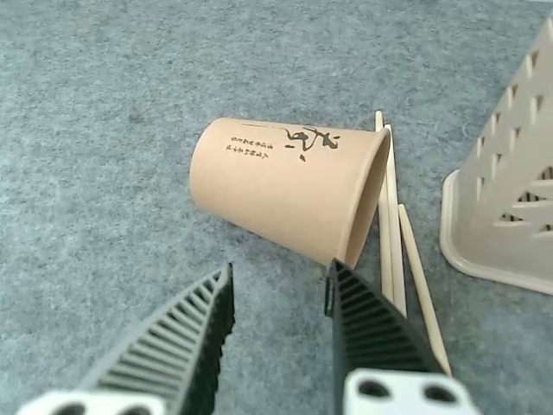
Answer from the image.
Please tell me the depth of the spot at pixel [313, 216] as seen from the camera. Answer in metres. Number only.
0.151
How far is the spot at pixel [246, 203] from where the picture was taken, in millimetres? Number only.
169
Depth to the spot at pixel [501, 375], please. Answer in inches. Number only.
7.3
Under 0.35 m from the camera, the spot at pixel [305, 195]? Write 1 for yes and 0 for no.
1
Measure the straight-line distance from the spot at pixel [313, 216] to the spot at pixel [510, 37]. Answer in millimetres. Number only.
253
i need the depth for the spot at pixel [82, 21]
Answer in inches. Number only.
12.6
